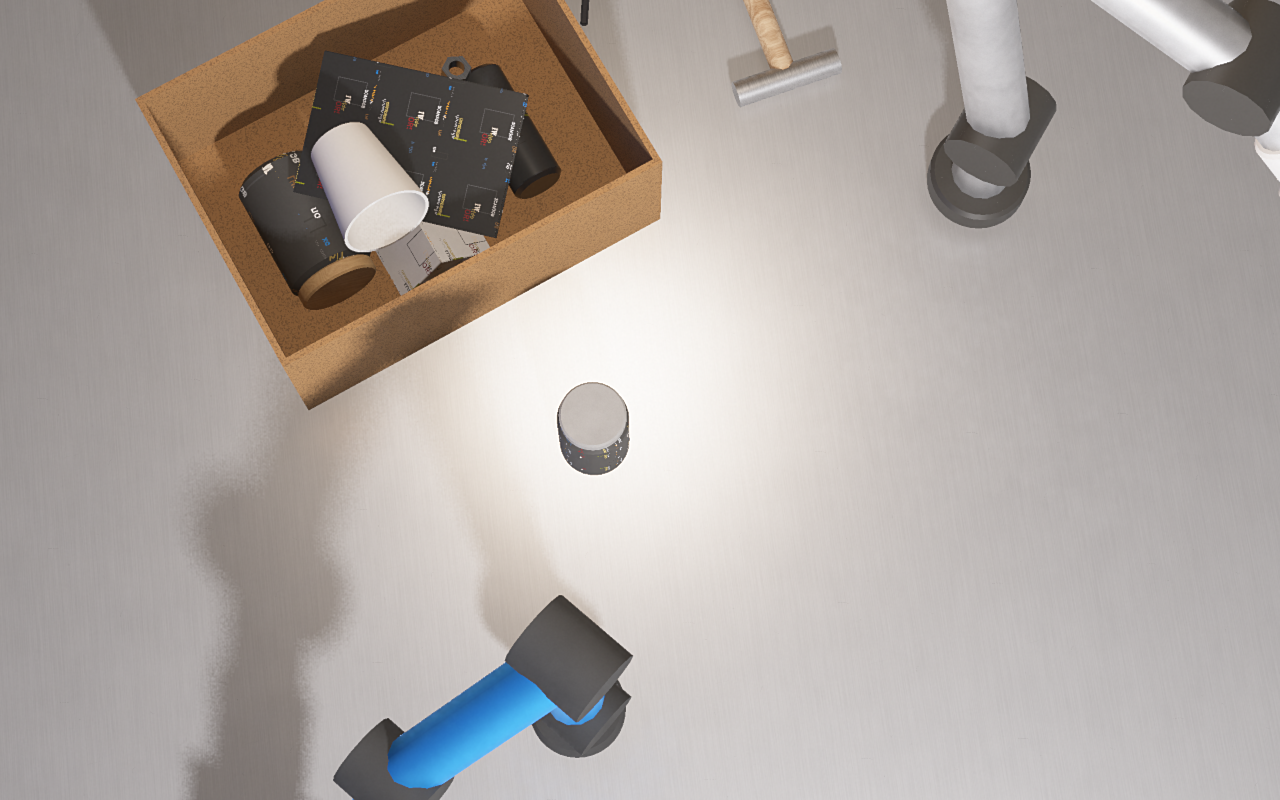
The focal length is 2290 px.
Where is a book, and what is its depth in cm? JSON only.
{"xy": [424, 135], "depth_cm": 218.9}
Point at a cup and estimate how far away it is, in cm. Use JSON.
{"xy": [366, 188], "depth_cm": 210.4}
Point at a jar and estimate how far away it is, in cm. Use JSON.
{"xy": [303, 236], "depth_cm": 221.0}
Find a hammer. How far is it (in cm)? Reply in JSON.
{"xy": [780, 61], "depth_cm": 232.2}
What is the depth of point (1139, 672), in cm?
220.1
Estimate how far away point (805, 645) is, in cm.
220.7
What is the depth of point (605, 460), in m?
2.18
